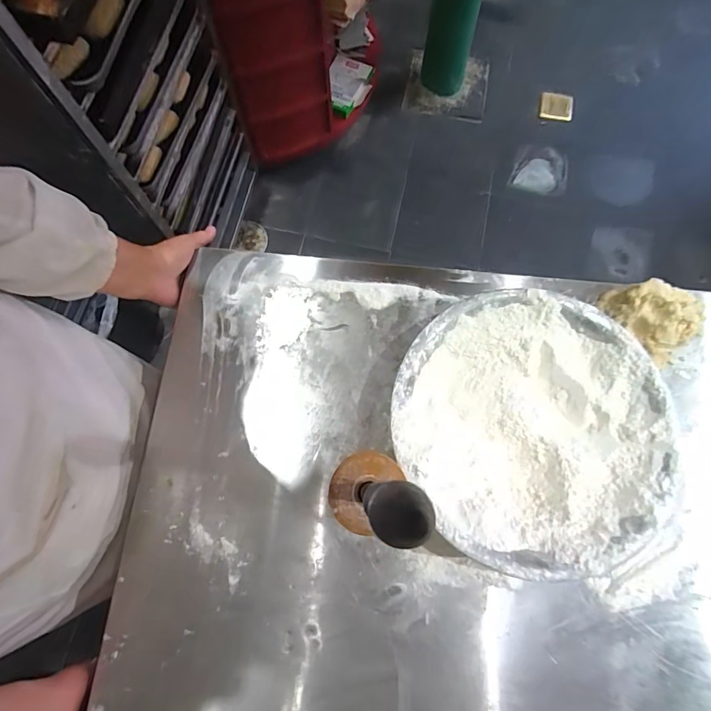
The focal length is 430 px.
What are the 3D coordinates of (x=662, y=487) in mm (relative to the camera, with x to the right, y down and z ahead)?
(296, 127, 410)

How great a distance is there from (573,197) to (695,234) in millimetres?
564

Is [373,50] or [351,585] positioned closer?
[351,585]

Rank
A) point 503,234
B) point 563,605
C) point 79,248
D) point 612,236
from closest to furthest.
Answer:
1. point 79,248
2. point 563,605
3. point 503,234
4. point 612,236

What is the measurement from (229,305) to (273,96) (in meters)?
0.96

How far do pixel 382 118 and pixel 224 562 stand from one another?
5.165 feet

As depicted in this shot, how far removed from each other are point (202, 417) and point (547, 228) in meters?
1.33

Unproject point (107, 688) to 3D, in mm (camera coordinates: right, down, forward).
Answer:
(-250, 336, 428)

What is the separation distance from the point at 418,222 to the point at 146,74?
0.96 meters

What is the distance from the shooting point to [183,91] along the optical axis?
95.6 centimetres

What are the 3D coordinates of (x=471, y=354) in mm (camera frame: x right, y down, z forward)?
(127, -1, 469)

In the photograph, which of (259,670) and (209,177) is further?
(209,177)

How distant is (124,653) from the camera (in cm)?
43.6

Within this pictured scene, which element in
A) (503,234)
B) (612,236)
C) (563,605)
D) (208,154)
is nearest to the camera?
(563,605)

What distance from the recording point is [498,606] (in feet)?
1.48

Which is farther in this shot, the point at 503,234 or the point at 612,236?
the point at 612,236

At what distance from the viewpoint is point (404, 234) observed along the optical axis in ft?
5.07

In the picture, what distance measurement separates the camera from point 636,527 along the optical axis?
40.2cm

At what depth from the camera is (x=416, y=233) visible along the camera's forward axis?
1534 mm

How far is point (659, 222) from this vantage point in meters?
1.64

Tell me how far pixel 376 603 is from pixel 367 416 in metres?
0.20

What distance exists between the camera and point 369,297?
21.50 inches

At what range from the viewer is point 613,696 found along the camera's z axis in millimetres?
430
